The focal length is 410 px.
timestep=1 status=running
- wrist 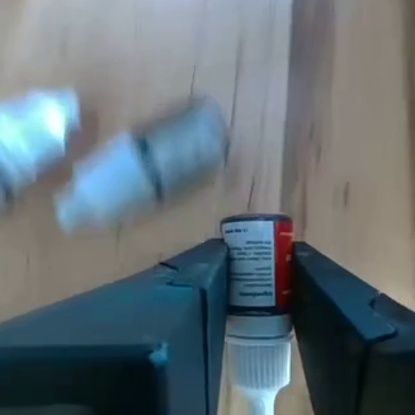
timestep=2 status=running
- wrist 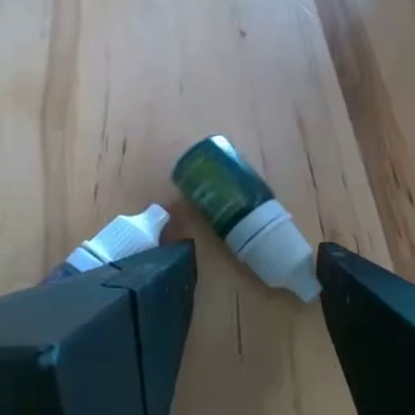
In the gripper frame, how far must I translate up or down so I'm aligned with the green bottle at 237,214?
Up: 1.5 cm

